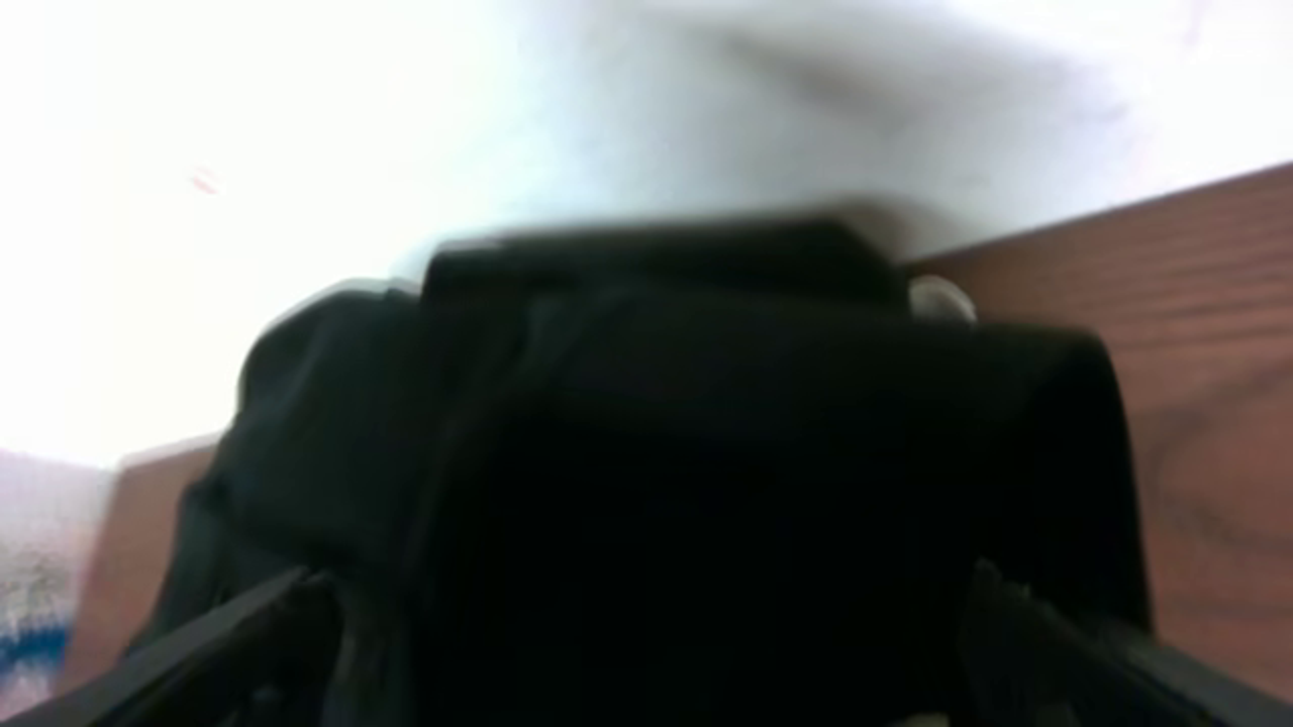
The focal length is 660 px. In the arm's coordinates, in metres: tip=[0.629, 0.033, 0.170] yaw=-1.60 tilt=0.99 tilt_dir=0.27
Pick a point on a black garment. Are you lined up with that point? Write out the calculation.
Black garment: pixel (586, 576)
Spot straight below the gripper: (841, 654)
Gap right in the picture ≈ -0.029 m
Gap up in the picture ≈ 0.009 m
Picture right, in the arm's axes = (cos(yaw), sin(yaw)) = (cos(-1.60), sin(-1.60)) = (-0.029, -1.000)
Picture up, in the arm's axes = (-sin(yaw), cos(yaw)) = (1.000, -0.029)
Move = gap right × picture right + gap up × picture up = -0.029 × (-0.029, -1.000) + 0.009 × (1.000, -0.029) = (0.010, 0.029) m
Target = tip + move = (0.629, 0.033) + (0.010, 0.029) = (0.639, 0.062) m
Distance to move = √(0.010² + 0.029²) = 0.031 m
Lined up (within 0.02 m)? 0.031 ≥ 0.02, so no
